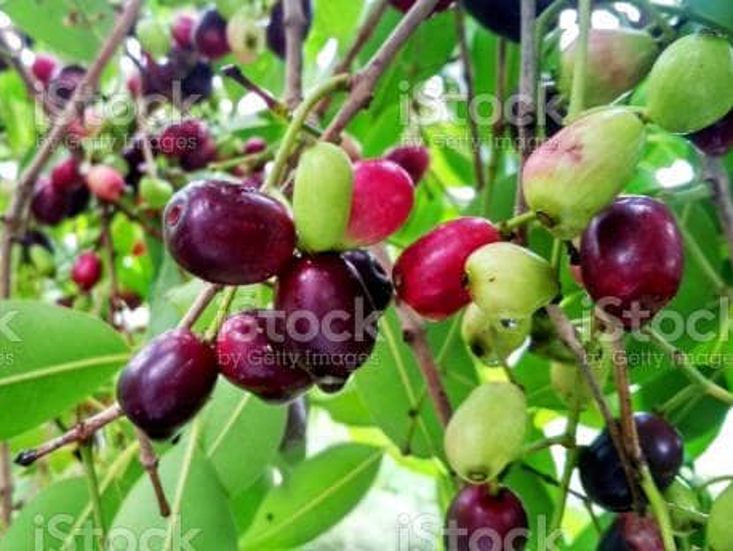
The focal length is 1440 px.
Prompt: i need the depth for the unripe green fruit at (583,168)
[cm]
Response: 23.5 centimetres

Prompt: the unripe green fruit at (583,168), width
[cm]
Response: 1.4 centimetres

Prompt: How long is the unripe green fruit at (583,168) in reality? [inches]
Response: 0.9 inches

